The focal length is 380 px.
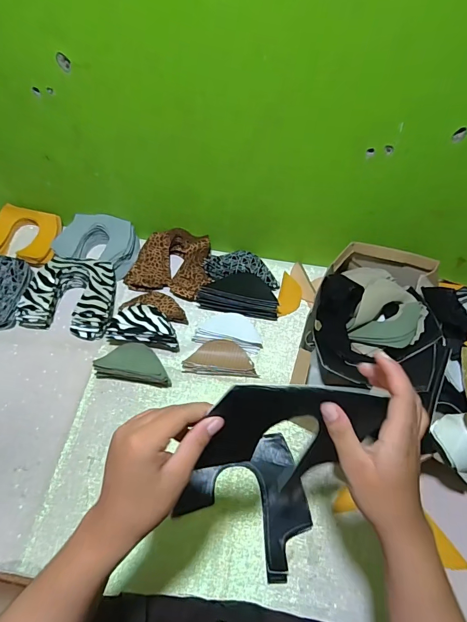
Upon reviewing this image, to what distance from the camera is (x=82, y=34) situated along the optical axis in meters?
0.50

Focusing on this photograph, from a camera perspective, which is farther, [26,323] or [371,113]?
[26,323]

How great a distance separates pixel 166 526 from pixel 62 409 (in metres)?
0.25

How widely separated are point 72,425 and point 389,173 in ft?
2.06

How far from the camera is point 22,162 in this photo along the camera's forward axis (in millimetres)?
711

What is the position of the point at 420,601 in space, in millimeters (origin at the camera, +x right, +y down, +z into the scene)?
(144, 223, 288)

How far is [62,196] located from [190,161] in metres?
0.30

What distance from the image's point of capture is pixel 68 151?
2.132 ft

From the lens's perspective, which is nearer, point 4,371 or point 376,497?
point 376,497

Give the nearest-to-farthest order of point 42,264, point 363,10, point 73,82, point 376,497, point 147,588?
1. point 376,497
2. point 363,10
3. point 147,588
4. point 73,82
5. point 42,264

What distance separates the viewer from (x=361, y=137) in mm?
543

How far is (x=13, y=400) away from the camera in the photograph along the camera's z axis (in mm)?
614

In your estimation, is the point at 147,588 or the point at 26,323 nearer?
the point at 147,588

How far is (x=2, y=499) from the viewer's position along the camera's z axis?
536mm

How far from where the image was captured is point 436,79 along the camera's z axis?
0.47 metres

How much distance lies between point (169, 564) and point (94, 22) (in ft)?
2.35

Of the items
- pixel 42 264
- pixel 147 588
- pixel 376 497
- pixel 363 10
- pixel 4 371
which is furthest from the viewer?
pixel 42 264

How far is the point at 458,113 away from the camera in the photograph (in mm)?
493

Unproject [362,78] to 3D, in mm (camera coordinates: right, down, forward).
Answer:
(168, -304, 490)

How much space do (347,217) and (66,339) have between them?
543 mm

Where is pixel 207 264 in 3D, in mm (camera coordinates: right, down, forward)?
(-50, -91, 736)

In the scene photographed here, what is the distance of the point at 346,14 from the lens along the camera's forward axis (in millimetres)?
446

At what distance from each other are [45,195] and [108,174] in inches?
7.18
